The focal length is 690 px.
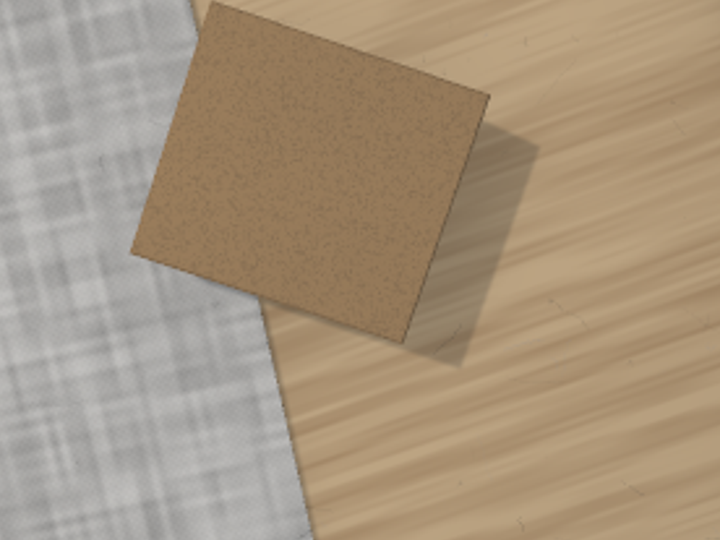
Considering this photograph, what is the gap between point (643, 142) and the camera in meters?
0.204

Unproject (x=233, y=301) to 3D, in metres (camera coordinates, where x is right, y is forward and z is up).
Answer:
(-0.036, 0.190, -0.009)

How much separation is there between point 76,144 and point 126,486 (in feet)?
0.321

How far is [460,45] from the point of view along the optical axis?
7.68 inches

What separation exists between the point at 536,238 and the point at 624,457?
68 mm

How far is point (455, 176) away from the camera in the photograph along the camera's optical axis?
0.172m

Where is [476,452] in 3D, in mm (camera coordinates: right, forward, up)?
(32, 205, -52)

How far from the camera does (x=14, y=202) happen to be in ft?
0.592

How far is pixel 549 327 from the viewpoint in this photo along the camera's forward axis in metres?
0.205

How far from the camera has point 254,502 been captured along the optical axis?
0.642ft

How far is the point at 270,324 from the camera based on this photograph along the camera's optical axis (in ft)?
0.638

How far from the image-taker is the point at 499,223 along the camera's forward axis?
0.657 feet
